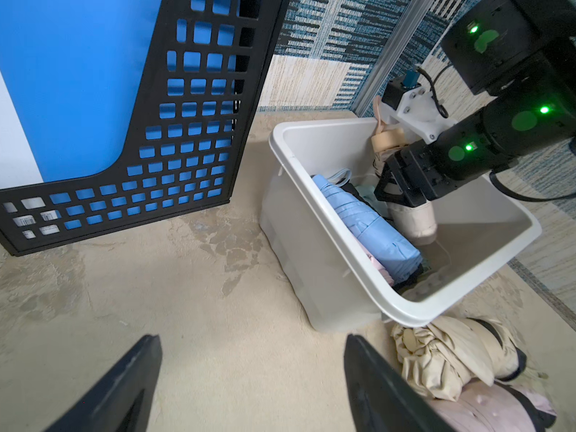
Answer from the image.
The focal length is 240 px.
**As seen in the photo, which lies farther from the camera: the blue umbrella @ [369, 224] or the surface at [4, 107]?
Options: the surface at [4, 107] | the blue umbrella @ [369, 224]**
the blue umbrella @ [369, 224]

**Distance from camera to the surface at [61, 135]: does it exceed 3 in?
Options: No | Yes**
Yes

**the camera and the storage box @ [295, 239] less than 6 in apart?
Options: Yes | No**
No

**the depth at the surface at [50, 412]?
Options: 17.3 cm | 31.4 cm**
17.3 cm

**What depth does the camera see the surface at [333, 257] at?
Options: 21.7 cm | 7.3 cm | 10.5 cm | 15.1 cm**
21.7 cm

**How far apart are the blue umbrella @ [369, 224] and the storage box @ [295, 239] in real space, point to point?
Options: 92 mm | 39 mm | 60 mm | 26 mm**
92 mm

